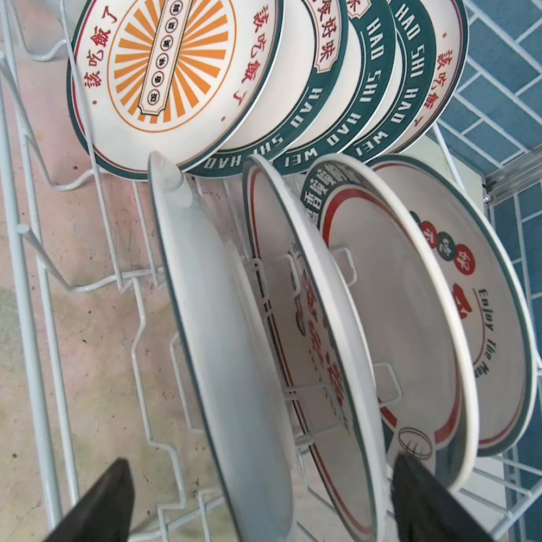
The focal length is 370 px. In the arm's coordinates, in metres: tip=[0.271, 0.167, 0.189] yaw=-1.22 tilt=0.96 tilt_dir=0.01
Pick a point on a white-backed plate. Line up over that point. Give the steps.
White-backed plate: pixel (224, 348)
Where the gripper would land: (249, 475)
Error right in the picture: about -0.008 m
Error up in the picture: about 0.031 m
Picture right, in the arm's axes = (cos(yaw), sin(yaw)) = (cos(-1.22), sin(-1.22)) = (0.344, -0.939)
Picture up, in the arm's axes = (-sin(yaw), cos(yaw)) = (0.939, 0.344)
Move = error right * picture right + error up * picture up = -0.008 * (0.344, -0.939) + 0.031 * (0.939, 0.344) = (0.026, 0.018) m
Target = tip + move = (0.271, 0.167) + (0.026, 0.018) = (0.297, 0.185) m
Distance to move = sqrt(0.026^2 + 0.018^2) = 0.032 m
Lined up already (within 0.02 m)? 0.032 >= 0.02, so no
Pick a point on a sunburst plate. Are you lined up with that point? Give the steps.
Sunburst plate: pixel (174, 49)
Where the gripper would land: (249, 475)
Error right in the picture: about -0.018 m
Error up in the picture: about 0.251 m
Picture right, in the arm's axes = (cos(yaw), sin(yaw)) = (cos(-1.22), sin(-1.22)) = (0.344, -0.939)
Picture up, in the arm's axes = (-sin(yaw), cos(yaw)) = (0.939, 0.344)
Move = error right * picture right + error up * picture up = -0.018 * (0.344, -0.939) + 0.251 * (0.939, 0.344) = (0.229, 0.103) m
Target = tip + move = (0.271, 0.167) + (0.229, 0.103) = (0.500, 0.270) m
Distance to move = sqrt(0.229^2 + 0.103^2) = 0.251 m
Lined up (within 0.02 m)? 0.251 >= 0.02, so no
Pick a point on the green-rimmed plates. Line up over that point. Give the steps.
Green-rimmed plates: pixel (326, 95)
Where the gripper would land: (249, 475)
Error right in the picture: about 0.080 m
Error up in the picture: about 0.210 m
Picture right, in the arm's axes = (cos(yaw), sin(yaw)) = (cos(-1.22), sin(-1.22)) = (0.344, -0.939)
Picture up, in the arm's axes = (-sin(yaw), cos(yaw)) = (0.939, 0.344)
Move = error right * picture right + error up * picture up = 0.080 * (0.344, -0.939) + 0.210 * (0.939, 0.344) = (0.225, -0.003) m
Target = tip + move = (0.271, 0.167) + (0.225, -0.003) = (0.496, 0.164) m
Distance to move = sqrt(0.225^2 + (-0.003)^2) = 0.225 m
Lined up already (within 0.02 m)? 0.225 >= 0.02, so no
